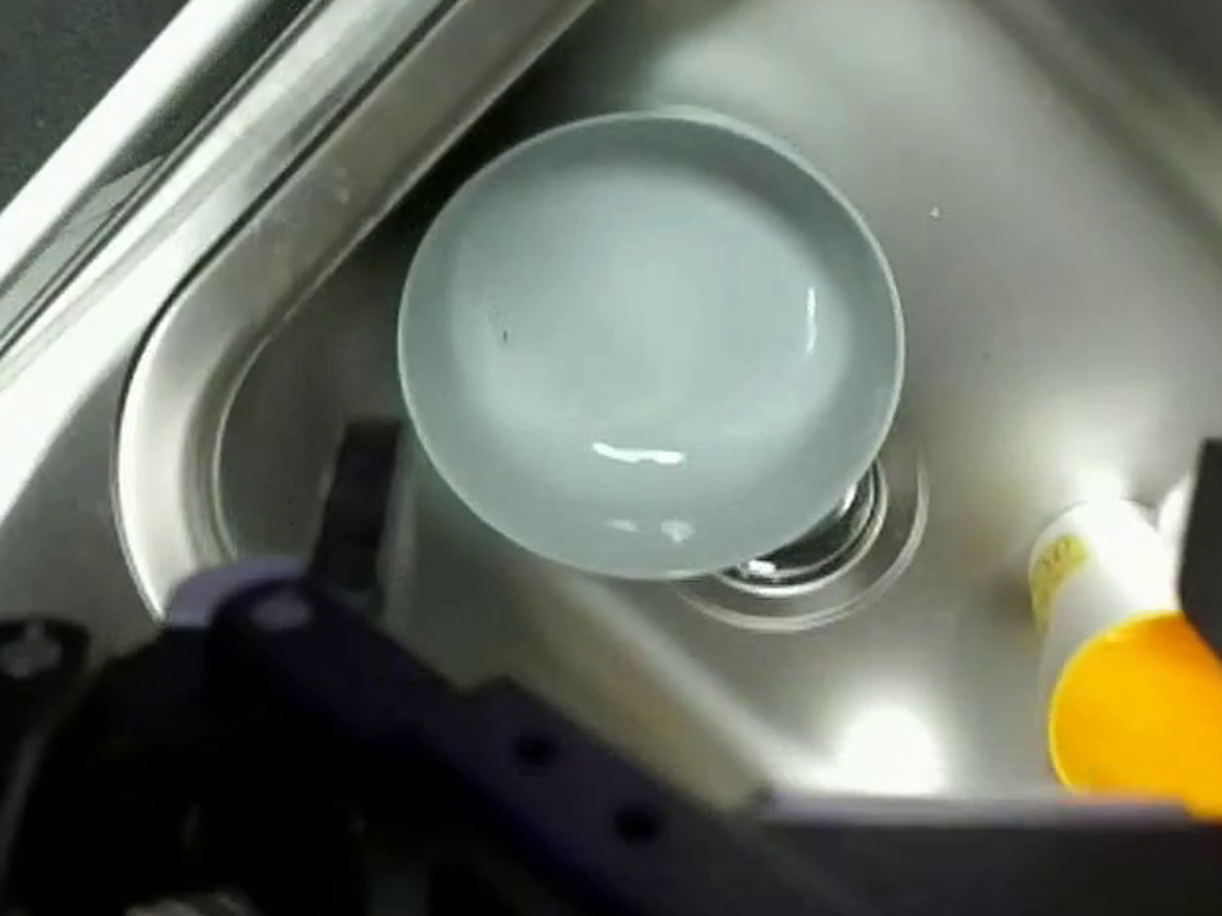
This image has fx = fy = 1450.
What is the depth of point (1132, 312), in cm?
55.2
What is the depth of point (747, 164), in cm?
54.1
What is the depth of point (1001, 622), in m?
0.600
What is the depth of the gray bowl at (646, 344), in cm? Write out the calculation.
True size ≈ 18.1 cm
Opposite edges: (397, 345), (903, 345)
Size in the image = 903 - 397 = 506 px
Distance from the camera = focal length * true size / size in the image = 1450 * 18.1 / 506 = 51.9 cm
